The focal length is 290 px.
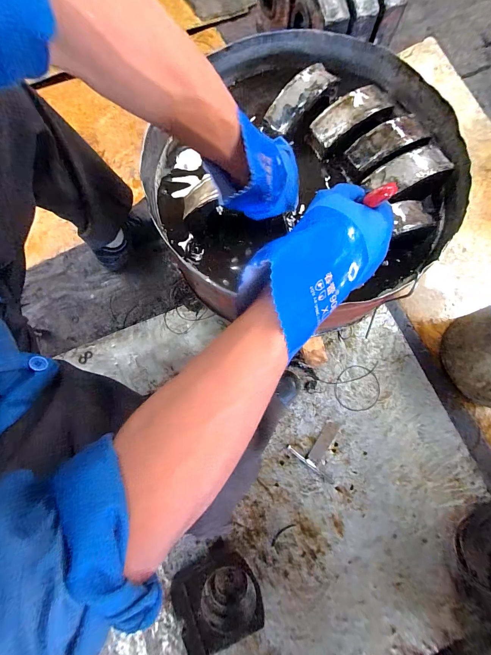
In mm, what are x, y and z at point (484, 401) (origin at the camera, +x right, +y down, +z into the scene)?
(635, 198, 765)

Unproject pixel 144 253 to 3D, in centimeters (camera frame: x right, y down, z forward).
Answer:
(-30.9, -22.5, 87.7)

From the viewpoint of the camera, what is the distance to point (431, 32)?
112.5cm

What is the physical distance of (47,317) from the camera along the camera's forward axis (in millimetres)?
876

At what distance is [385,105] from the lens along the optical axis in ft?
1.829

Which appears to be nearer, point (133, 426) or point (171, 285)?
point (133, 426)

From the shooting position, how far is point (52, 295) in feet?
2.889

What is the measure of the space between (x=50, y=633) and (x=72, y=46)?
1.223 ft

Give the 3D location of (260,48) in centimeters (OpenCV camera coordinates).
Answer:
(3.1, -56.5, 58.3)

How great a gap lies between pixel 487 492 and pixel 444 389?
26.5 cm

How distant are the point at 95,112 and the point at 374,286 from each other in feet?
3.728

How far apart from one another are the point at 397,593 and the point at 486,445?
1.439ft

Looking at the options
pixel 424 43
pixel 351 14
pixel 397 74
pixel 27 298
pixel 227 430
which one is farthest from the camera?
pixel 424 43

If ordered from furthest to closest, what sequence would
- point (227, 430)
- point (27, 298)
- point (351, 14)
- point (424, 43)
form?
point (424, 43)
point (27, 298)
point (351, 14)
point (227, 430)

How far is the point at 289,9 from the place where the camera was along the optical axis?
2.367 ft

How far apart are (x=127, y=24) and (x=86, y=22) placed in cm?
3.0

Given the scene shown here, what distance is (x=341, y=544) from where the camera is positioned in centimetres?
75.0

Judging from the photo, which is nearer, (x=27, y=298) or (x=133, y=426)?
(x=133, y=426)

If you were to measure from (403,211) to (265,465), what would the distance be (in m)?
0.685

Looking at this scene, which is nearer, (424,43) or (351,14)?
(351,14)

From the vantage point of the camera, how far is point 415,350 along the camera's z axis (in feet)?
2.675

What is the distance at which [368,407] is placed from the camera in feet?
2.598

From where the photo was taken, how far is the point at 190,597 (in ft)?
2.267
